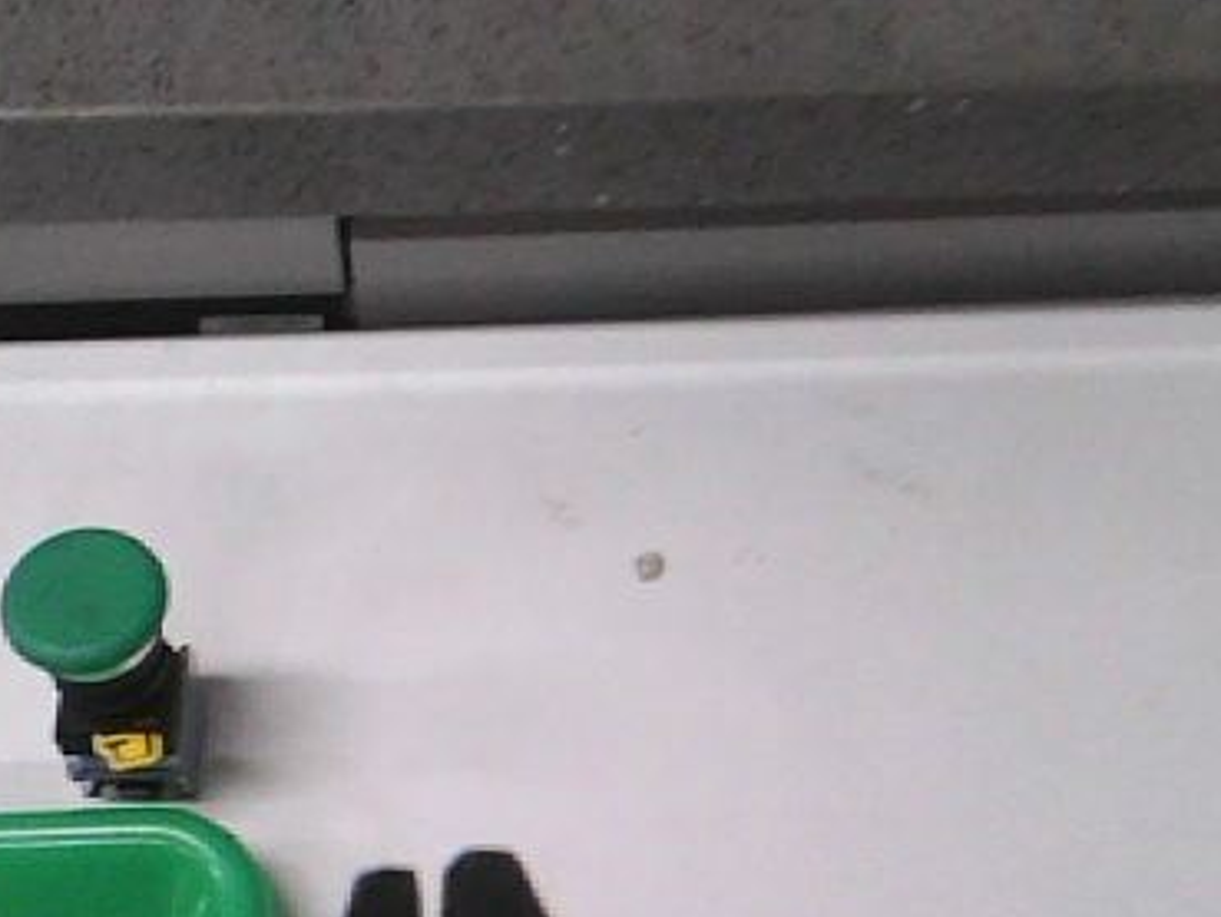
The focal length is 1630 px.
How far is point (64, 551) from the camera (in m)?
0.379
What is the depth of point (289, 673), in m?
0.448
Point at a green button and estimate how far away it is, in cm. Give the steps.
Pixel: (84, 604)
Opposite edges: (1, 605), (163, 605)
Size in the image = 163 - 1 = 162 px
Real size ≈ 3.7 cm
Depth = focal length · real size / size in the image = 1630 · 3.7 / 162 = 37.2 cm
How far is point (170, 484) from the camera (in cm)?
48.8
